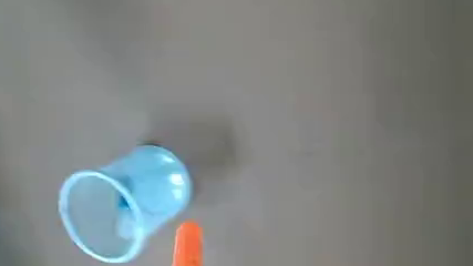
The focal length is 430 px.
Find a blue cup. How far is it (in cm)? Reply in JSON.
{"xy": [100, 215], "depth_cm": 42.6}
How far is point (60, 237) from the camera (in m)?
0.557
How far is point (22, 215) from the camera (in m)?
0.575
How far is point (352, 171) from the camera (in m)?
0.373
